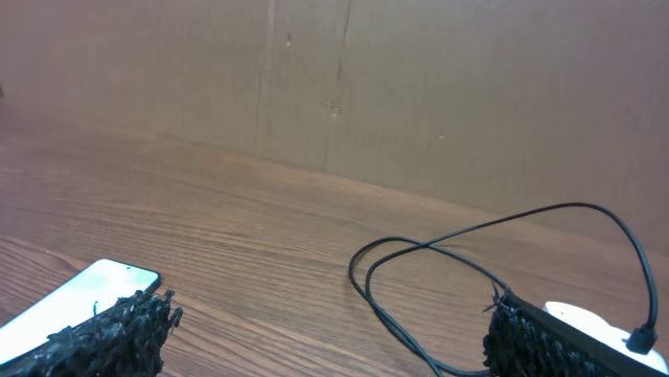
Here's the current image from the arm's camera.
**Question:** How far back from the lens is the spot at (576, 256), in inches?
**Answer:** That's 19.5 inches.

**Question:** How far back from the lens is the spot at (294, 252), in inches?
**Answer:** That's 16.4 inches.

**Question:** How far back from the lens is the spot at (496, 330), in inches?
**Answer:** That's 3.7 inches.

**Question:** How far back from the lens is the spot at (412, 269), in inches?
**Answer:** That's 16.4 inches.

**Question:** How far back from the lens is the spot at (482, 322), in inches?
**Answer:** That's 13.9 inches.

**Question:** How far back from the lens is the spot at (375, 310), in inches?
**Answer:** That's 13.7 inches.

